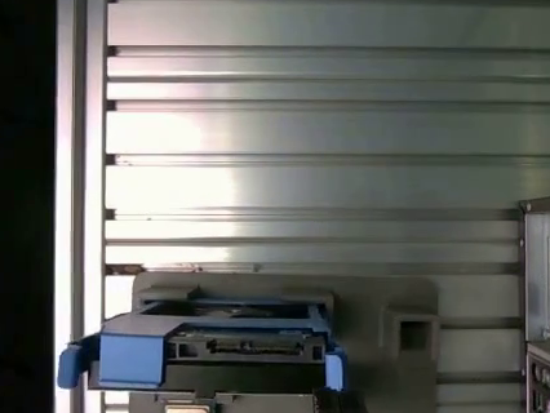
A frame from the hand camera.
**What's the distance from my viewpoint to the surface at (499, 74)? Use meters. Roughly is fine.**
0.37 meters.

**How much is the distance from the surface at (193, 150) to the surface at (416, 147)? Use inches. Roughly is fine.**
6 inches.

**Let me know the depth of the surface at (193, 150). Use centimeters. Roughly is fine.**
37 centimeters.

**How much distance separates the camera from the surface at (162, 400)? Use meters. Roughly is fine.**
0.35 meters.

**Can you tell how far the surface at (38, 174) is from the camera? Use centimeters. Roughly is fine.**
121 centimeters.

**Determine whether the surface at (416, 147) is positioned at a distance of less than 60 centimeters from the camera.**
Yes.

